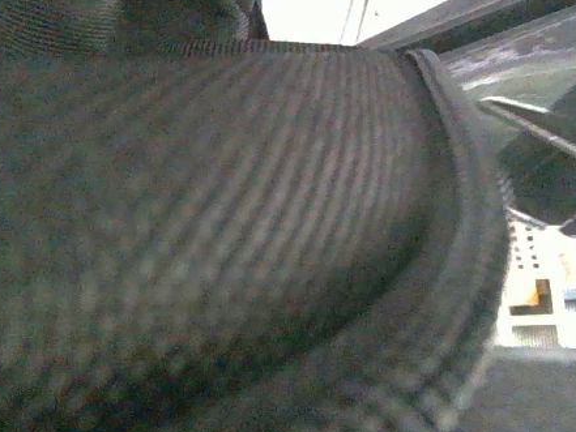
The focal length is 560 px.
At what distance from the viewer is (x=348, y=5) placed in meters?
0.588

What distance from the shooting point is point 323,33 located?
50.4 centimetres

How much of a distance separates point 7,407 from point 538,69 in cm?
11.3

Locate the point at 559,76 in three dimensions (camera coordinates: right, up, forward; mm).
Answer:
(56, 29, 116)

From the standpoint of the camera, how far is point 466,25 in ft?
0.401

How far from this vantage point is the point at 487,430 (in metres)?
0.033

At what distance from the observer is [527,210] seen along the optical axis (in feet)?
0.484

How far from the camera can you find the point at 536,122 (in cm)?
12.5

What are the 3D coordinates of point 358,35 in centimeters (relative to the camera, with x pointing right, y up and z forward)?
(7.6, 19.6, 60.1)

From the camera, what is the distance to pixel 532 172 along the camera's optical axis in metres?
0.144

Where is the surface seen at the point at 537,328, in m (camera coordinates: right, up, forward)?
(1.757, -0.787, 4.080)

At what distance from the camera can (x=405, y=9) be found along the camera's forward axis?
2.243 ft

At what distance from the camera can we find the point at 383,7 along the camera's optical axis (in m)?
0.688
